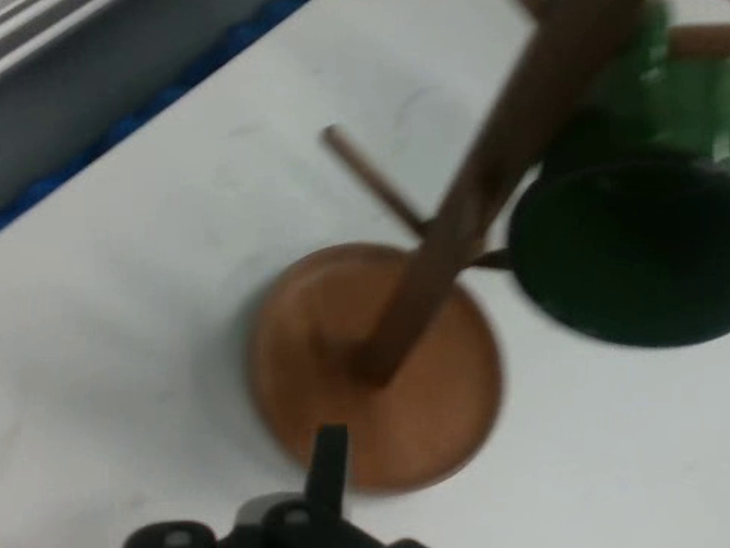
point column 575, row 425 distance from lens (mm):
531
estimated 3D distance, point column 575, row 425 to point column 318, row 300 (mm):
170
depth to point column 118, row 447 (mm):
463
point column 17, row 239 z-depth (mm):
507
